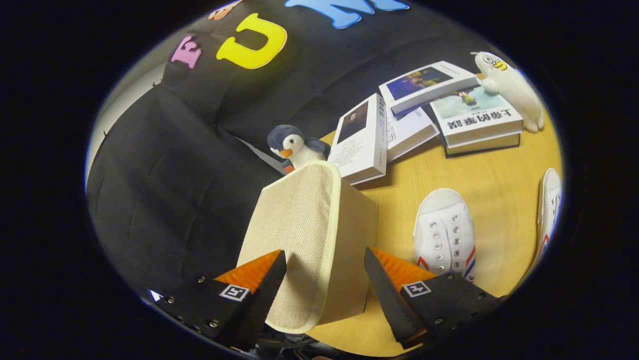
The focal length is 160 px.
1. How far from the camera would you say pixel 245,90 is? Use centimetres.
58.7
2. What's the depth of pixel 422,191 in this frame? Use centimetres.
25.4
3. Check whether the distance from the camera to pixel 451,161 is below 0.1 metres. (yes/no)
no
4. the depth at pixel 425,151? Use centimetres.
28.1
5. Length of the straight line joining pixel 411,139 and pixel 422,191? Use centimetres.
11.0
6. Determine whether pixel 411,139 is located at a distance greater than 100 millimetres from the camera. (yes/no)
yes
